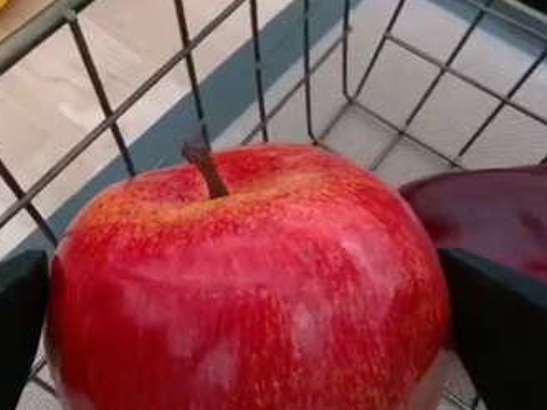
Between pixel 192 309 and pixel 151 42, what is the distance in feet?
0.667

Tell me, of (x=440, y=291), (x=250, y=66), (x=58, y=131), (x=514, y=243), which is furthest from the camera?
(x=250, y=66)

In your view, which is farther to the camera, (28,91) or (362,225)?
(28,91)

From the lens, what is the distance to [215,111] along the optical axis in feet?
0.777

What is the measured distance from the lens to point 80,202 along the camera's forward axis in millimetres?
209

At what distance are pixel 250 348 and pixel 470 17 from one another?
25.6cm

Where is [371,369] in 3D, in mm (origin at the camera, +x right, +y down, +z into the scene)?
(13, 23, 80)

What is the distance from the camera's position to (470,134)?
24.7cm

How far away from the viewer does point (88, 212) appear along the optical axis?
0.097m

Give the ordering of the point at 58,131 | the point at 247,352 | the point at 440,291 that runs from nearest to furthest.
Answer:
the point at 247,352
the point at 440,291
the point at 58,131

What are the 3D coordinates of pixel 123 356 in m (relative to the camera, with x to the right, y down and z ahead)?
(-0.022, 0.022, 0.078)

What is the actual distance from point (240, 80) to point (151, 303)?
0.184m

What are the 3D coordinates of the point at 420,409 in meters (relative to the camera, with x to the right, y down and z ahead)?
(0.023, 0.032, 0.090)

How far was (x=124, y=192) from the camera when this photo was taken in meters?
0.102

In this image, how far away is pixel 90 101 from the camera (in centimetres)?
23.1

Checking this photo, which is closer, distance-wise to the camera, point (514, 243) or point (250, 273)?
point (250, 273)

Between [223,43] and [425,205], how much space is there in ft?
0.438

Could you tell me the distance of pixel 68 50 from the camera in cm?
24.2

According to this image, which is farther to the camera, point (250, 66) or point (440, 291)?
point (250, 66)

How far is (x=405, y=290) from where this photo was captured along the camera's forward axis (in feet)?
0.283

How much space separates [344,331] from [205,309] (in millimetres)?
20

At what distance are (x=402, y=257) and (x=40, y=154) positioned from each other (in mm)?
177

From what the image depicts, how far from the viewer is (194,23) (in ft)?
0.846
